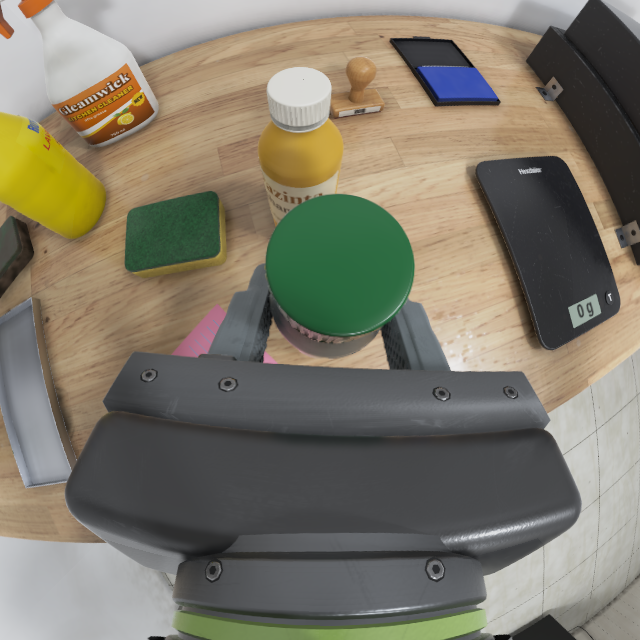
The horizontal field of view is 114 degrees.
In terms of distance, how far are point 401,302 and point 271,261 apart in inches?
1.37

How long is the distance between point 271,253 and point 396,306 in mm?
35

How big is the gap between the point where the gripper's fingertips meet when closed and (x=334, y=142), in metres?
0.086

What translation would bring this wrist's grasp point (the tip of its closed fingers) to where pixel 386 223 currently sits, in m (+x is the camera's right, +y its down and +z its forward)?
(0.014, -0.008, -0.079)

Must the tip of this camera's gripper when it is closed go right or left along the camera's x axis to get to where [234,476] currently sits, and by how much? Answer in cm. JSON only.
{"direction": "left", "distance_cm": 1.9}

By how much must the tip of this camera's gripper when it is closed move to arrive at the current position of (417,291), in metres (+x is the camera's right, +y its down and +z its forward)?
(0.088, -0.009, 0.132)

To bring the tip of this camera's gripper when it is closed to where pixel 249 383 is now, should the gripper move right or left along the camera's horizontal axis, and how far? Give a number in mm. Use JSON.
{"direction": "left", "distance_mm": 20}

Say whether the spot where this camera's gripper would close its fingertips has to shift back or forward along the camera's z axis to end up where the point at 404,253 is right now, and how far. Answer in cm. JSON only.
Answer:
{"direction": "back", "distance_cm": 8.0}

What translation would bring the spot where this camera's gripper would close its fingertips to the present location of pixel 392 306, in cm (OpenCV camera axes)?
(1.5, 1.5, -8.2)

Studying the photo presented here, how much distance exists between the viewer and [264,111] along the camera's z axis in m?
0.314

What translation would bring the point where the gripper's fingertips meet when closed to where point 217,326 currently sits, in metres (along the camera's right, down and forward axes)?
(-0.097, 0.024, 0.121)

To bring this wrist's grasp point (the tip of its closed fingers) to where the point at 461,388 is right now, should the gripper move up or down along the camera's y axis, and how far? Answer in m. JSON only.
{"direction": "down", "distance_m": 0.035}

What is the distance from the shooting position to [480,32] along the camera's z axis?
0.357 metres

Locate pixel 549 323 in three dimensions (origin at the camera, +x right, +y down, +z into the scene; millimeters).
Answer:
(239, 4, 278)

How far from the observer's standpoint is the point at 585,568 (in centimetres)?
108.1

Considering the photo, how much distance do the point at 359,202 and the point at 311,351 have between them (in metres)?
0.064

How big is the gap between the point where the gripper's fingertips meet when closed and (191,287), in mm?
177

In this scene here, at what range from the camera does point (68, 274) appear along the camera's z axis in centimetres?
28.5

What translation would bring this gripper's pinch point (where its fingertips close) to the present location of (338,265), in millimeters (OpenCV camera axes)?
(1, 4, -81)

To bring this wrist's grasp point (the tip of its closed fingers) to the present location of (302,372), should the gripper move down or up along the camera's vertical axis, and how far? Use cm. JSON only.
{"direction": "down", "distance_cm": 3.1}
